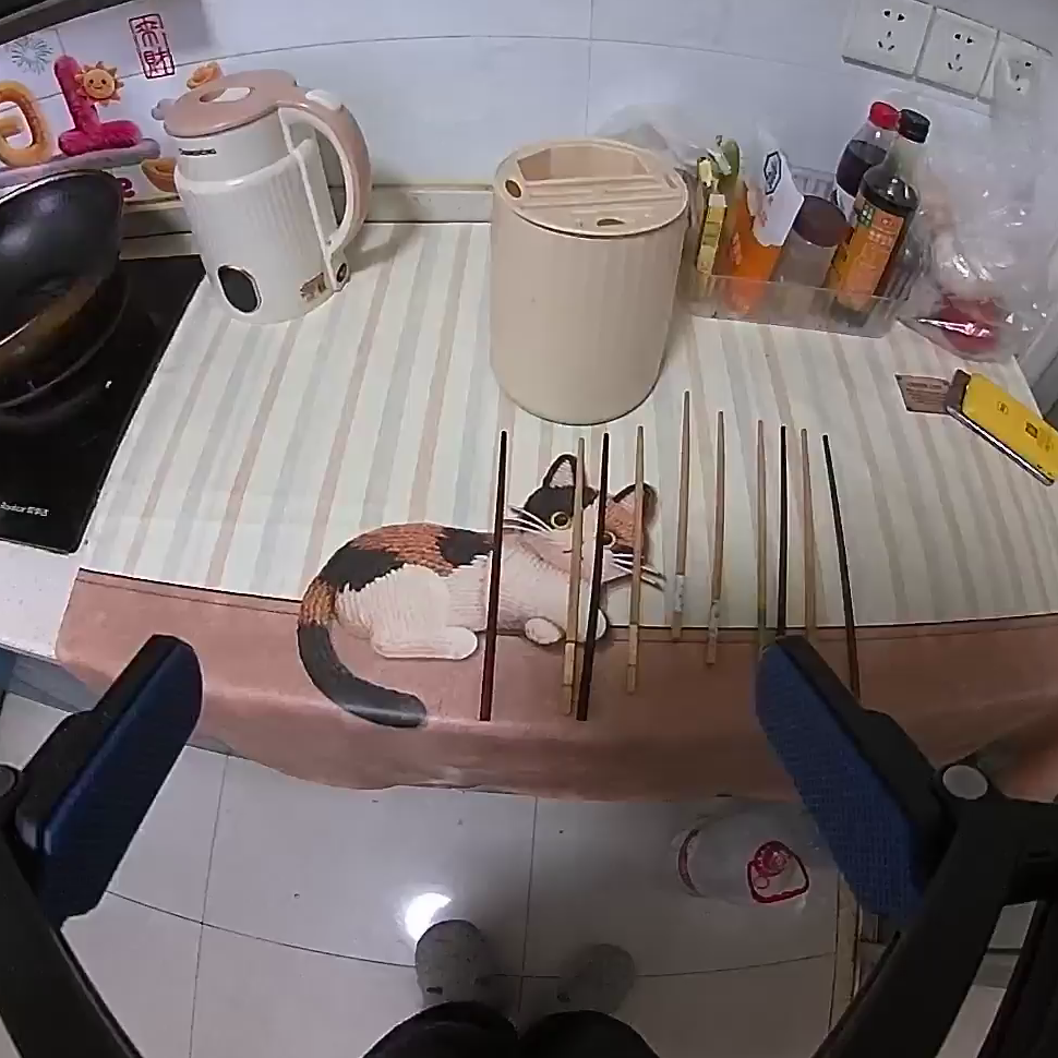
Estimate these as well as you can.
[request] Looking at a see-through print of this image from behind, is the white-and-pink kettle to the right or left of the wok?
[reply] left
[request] To bring the white-and-pink kettle toward the yellow gadget, should the gripper drag it rightward in the image?
[reply] yes
[request] If the wok were moved halfway toward the yellow gadget, would it then be left of the yellow gadget in the camera's view?
[reply] yes
